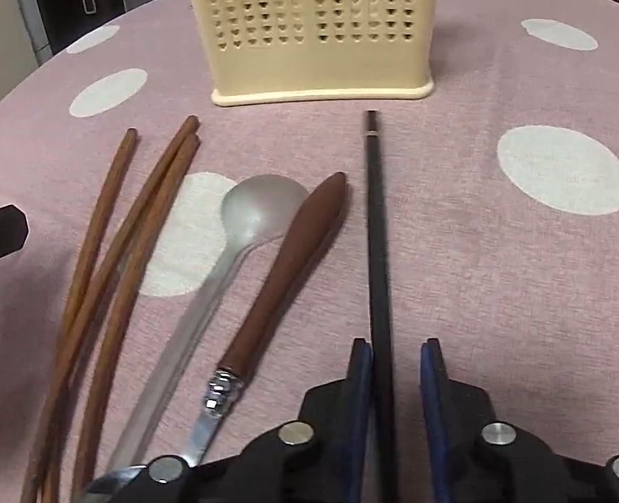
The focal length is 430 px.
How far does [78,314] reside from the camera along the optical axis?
154 mm

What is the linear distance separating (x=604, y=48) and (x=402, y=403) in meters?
0.340

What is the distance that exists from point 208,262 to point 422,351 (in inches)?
3.54

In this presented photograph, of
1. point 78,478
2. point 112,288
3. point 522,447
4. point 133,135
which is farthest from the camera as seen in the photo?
point 133,135

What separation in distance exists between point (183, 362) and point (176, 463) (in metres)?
0.069

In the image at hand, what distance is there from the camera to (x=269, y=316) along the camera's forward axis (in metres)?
0.139

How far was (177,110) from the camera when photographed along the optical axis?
0.824 feet

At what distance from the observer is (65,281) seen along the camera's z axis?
0.563ft

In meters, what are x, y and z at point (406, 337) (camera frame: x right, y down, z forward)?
(0.031, 0.028, 0.133)

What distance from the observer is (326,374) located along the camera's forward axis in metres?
0.129

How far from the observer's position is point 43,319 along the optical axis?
159mm

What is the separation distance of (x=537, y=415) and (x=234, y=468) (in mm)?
90

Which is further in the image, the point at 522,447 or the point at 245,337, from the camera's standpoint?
the point at 245,337

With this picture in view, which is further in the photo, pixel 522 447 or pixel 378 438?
pixel 378 438

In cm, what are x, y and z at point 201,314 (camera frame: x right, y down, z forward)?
(-4.0, 2.2, 15.0)

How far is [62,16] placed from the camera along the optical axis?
815 mm

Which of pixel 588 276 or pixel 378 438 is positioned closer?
pixel 378 438

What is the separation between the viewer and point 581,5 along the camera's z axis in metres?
0.344

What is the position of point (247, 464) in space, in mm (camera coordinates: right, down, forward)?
(-13, 38, 70)

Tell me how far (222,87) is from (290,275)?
0.146 meters

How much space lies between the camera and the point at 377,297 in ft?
0.469

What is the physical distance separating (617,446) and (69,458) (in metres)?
0.179

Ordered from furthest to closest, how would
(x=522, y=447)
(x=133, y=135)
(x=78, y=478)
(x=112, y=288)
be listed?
(x=133, y=135), (x=112, y=288), (x=78, y=478), (x=522, y=447)
